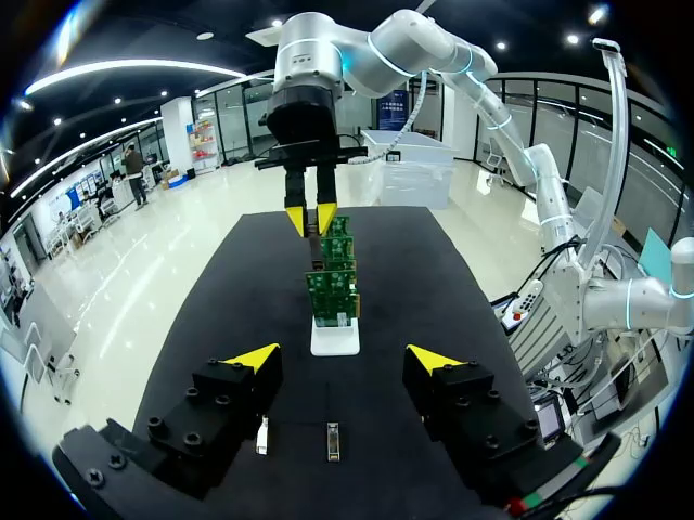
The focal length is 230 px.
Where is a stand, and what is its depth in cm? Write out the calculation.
Location: (335, 339)
Opposite edges: (311, 336), (358, 336)
Apparent size = 358 - 311 = 47 px
Actual size ~ 7.9 cm
Depth = focal length * actual size / apparent size = 230 * 7.9 / 47 = 38.7 cm
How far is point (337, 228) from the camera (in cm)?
39.9
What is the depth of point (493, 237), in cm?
207.9
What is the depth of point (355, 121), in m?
4.514
